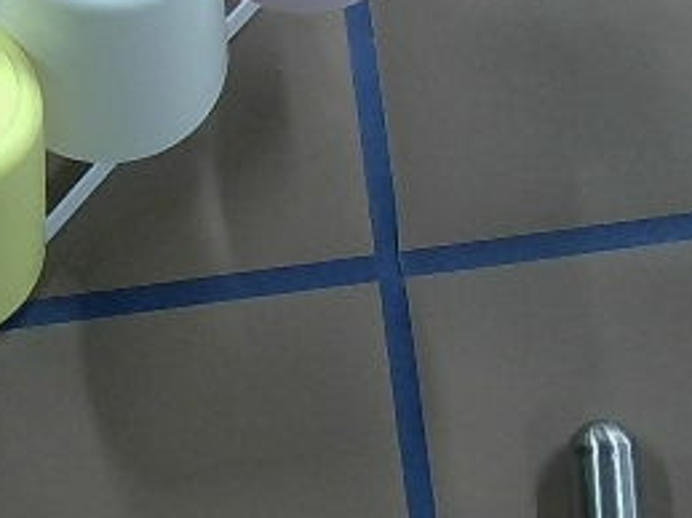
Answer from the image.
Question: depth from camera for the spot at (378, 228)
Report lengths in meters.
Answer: 0.453 m.

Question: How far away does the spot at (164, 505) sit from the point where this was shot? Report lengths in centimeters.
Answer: 44.5 cm.

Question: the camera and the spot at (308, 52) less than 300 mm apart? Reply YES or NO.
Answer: NO.

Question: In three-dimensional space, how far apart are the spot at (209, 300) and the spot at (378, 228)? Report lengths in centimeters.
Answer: 6.7 cm.

